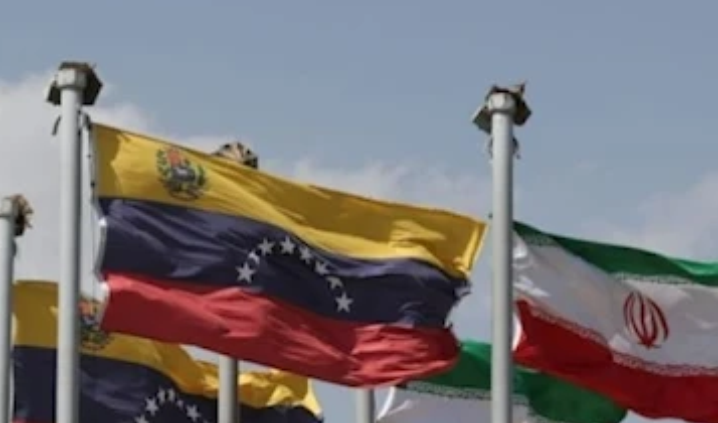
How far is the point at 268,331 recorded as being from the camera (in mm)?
28410

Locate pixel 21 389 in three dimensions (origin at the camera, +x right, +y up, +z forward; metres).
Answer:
(-3.61, -1.90, 31.56)

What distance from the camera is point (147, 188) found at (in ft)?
92.1

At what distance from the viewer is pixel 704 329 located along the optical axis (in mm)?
30982

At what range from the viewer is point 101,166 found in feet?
91.5

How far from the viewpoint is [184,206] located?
2831cm

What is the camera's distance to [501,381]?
90.8ft

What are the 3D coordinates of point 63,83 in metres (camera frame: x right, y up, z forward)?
(-2.79, 1.20, 27.88)

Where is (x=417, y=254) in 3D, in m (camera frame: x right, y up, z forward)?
(0.59, -0.43, 29.62)

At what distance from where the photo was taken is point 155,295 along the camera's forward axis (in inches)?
1094

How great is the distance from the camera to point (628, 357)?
3026cm

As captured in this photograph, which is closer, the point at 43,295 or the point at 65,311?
the point at 65,311

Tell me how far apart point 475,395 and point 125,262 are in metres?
7.87

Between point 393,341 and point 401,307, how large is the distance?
0.40 metres

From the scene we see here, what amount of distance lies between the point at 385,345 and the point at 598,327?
241 cm

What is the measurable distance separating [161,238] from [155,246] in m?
0.15

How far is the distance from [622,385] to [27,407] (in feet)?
21.0

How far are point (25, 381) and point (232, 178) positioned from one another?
4255mm

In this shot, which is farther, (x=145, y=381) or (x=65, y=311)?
(x=145, y=381)

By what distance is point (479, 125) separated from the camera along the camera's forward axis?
2934 cm
